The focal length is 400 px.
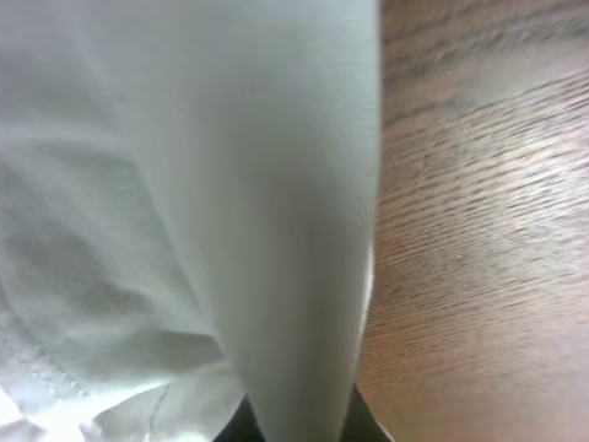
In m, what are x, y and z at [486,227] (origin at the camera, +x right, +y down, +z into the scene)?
(0.057, 0.002, 0.116)

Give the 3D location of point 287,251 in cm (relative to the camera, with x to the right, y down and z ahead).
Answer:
(-0.2, 0.9, 12.1)

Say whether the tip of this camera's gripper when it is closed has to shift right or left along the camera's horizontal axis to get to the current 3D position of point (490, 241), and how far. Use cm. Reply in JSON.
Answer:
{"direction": "right", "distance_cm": 5.8}

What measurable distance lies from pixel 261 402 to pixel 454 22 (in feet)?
0.280

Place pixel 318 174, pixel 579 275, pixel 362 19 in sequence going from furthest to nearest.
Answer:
pixel 579 275 > pixel 318 174 > pixel 362 19

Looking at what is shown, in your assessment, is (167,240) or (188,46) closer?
(188,46)

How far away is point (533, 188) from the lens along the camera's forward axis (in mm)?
108

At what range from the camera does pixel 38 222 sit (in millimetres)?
113

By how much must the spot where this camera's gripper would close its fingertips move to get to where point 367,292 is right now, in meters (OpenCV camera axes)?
(0.022, -0.011, 0.038)

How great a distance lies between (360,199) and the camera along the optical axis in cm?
11.1

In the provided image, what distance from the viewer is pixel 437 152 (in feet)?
0.337

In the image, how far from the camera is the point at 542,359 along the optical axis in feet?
0.504

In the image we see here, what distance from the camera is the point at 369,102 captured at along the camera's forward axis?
0.095 metres

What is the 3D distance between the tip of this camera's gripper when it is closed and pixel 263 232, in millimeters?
40

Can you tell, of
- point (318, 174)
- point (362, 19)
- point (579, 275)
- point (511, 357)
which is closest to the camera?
point (362, 19)

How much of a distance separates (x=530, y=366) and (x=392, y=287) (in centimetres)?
7.7

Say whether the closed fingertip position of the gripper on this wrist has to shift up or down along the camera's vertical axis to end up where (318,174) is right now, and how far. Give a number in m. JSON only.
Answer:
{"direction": "up", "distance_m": 0.047}

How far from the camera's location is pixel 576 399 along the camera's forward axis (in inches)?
6.73

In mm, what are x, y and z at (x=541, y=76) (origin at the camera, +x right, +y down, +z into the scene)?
(58, -34, 91)

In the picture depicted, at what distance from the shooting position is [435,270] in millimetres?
126

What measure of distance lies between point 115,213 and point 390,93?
0.080 m

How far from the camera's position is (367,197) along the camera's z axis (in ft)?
0.364

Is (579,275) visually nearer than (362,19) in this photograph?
No

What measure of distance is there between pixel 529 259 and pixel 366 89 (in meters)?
0.078

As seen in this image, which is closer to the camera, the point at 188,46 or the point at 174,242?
the point at 188,46

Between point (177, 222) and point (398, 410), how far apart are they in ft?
0.427
